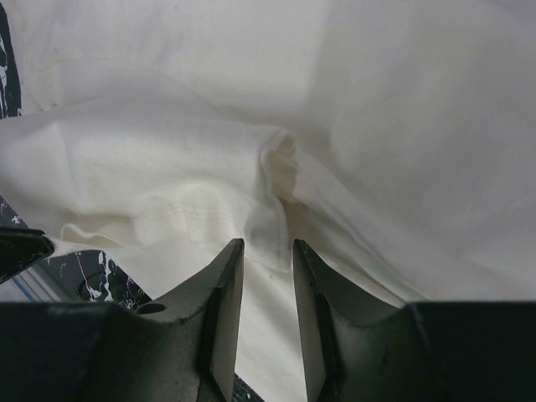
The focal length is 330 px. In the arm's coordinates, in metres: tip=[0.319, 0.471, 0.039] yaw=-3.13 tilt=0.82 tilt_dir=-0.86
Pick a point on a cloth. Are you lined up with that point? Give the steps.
Cloth: pixel (397, 162)
Going straight down, the gripper lands at: (270, 245)
Error right in the picture ≈ 0.048 m
Error up in the picture ≈ 0.039 m
Picture right, in the arm's axes = (cos(yaw), sin(yaw)) = (cos(-3.13), sin(-3.13)) = (-1.000, -0.012)
Picture up, in the arm's axes = (-sin(yaw), cos(yaw)) = (0.012, -1.000)
Move = error right × picture right + error up × picture up = 0.048 × (-1.000, -0.012) + 0.039 × (0.012, -1.000) = (-0.048, -0.040) m
Target = tip + move = (0.319, 0.471) + (-0.048, -0.040) = (0.271, 0.431) m
Length of the move = √((-0.048)² + (-0.040)²) = 0.062 m
Lined up (within 0.02 m)? 0.062 ≥ 0.02, so no
